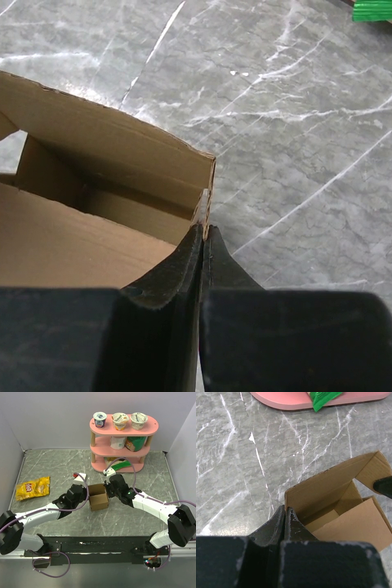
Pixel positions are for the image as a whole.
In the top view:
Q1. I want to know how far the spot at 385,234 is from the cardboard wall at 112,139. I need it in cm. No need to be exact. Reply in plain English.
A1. Measured point to point, the spot at 385,234 and the cardboard wall at 112,139 are 24 cm apart.

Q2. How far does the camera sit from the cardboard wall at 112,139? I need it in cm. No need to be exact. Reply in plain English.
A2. The cardboard wall at 112,139 is at a depth of 14 cm.

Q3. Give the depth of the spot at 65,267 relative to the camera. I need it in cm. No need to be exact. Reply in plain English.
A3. Along the camera's viewing axis, the spot at 65,267 is 16 cm out.

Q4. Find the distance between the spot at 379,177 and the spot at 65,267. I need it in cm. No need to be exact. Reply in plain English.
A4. The spot at 379,177 and the spot at 65,267 sit about 25 cm from each other.

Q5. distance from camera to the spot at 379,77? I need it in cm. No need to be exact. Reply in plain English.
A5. Judging by eye, the spot at 379,77 is 27 cm from the camera.

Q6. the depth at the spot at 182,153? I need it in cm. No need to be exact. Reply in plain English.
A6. Along the camera's viewing axis, the spot at 182,153 is 13 cm out.

